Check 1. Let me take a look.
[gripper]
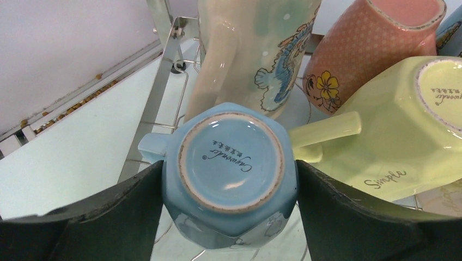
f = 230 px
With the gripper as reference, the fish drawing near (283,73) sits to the right.
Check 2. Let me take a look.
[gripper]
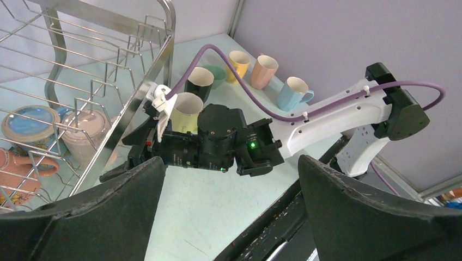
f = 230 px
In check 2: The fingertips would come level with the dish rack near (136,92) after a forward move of 0.124 metres.
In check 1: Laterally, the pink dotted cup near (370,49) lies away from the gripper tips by 0.101 metres right.
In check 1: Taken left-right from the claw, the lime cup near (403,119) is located 0.091 metres right.
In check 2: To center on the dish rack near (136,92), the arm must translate left.
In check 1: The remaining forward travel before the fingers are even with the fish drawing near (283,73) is 0.057 metres.
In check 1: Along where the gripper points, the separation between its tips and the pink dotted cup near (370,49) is 0.069 metres.
